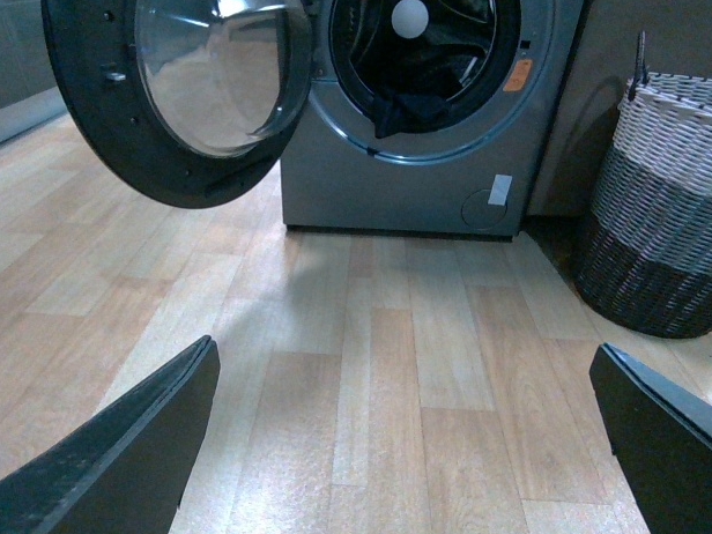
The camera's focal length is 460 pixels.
Is pixel (363,284) nearer the camera than the wooden floor @ (393,393), or is it the reverse?
A. pixel (363,284)
B. the wooden floor @ (393,393)
B
Ranking pixel (555,13) and pixel (575,289) by distance from the camera, which comes out farther?
A. pixel (555,13)
B. pixel (575,289)
B
What's the camera's distance to pixel (252,512)?
A. 38.1 centimetres
B. 94.4 centimetres
C. 60.0 centimetres
C
Is pixel (372,408) or pixel (544,326) the nearer one?
A. pixel (544,326)
B. pixel (372,408)
B
